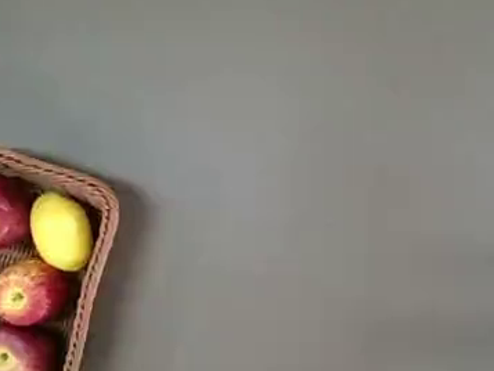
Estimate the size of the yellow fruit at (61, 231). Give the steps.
Actual size ~ 7.8 cm
Opposite edges: (61, 195), (61, 269)
Size in pixels = 269 - 195 = 74 px
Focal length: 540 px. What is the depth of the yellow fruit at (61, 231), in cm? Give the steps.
Depth = focal length * actual size / size in pixels = 540 * 7.8 / 74 = 56.9 cm
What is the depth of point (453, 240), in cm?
61.4
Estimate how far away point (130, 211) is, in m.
0.61
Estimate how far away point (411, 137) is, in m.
0.60
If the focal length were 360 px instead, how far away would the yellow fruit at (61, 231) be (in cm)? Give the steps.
Depth = focal length * actual size / size in pixels = 360 * 7.8 / 74 = 37.9 cm
